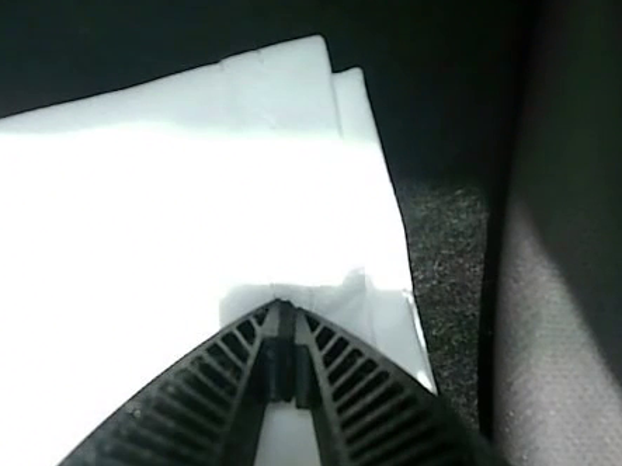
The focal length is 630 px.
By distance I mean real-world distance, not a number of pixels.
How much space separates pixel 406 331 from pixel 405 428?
4.0 centimetres

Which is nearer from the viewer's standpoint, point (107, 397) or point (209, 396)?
point (209, 396)

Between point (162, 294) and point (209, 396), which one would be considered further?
point (162, 294)

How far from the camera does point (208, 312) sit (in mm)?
131

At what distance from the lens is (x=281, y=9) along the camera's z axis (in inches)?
4.94

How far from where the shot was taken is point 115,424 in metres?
0.10

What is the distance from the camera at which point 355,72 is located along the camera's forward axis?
5.00 inches

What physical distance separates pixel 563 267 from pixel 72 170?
0.317ft

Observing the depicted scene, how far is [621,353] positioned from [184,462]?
79 millimetres

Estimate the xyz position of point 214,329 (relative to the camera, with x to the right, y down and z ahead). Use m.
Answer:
(-0.020, 0.020, 0.132)

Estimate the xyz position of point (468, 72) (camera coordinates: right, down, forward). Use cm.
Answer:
(3.2, -3.2, 12.6)

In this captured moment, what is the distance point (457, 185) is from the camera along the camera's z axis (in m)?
0.13

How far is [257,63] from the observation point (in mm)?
127

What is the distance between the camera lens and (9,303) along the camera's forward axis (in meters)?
0.13

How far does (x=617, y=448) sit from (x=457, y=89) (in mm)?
74

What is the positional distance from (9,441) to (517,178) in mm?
117

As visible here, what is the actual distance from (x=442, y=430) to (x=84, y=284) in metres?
0.08

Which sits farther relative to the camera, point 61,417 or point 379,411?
point 61,417

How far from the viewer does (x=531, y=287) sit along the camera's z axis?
117 mm

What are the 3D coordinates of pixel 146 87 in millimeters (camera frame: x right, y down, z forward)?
(-33, -29, 128)

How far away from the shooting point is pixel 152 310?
5.16 inches
